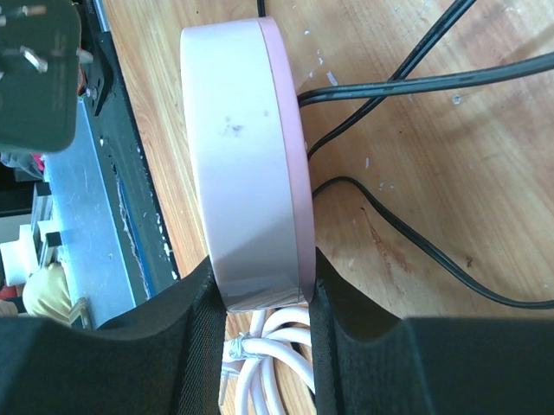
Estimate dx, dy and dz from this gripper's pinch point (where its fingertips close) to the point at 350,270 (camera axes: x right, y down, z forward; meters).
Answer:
(0.034, 0.008, 0.010)

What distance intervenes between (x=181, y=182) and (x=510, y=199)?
0.222m

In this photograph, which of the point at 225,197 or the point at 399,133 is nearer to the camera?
the point at 225,197

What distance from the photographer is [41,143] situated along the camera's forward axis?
12.3 cm

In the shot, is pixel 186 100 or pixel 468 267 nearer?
pixel 186 100

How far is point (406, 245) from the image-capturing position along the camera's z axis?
0.136m

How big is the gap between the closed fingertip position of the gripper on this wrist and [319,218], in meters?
0.033

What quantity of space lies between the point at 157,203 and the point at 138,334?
0.282 meters

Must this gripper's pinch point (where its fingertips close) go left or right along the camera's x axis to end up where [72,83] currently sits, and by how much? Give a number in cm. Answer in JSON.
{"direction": "left", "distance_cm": 6.7}

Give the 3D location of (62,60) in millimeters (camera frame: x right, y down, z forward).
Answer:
(-70, -48, 122)

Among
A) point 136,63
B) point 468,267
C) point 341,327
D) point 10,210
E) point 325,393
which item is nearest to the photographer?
point 341,327

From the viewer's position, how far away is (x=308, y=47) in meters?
0.161

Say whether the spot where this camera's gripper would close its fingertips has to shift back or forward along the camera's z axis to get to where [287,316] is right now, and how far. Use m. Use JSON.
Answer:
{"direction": "forward", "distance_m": 0.038}

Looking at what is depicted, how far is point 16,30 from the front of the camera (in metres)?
0.109

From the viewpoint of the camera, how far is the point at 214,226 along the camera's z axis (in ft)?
0.304

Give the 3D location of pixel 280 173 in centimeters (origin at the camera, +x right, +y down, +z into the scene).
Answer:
(0.1, -0.8, 9.1)

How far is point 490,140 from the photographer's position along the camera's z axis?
0.108 m

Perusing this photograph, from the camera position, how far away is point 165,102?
0.925 ft

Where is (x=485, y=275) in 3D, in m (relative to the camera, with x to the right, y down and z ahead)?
(0.065, 0.021, 0.115)

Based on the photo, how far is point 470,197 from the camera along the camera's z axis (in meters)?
0.115

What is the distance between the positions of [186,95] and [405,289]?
4.04 inches

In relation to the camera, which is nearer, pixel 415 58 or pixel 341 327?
pixel 341 327

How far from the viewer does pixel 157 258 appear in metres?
0.341

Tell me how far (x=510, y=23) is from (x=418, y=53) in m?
0.026

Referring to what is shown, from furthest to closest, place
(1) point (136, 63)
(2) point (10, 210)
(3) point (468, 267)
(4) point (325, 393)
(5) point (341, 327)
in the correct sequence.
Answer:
(2) point (10, 210) → (1) point (136, 63) → (3) point (468, 267) → (4) point (325, 393) → (5) point (341, 327)

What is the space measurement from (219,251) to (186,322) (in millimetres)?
21

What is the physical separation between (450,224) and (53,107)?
0.136 meters
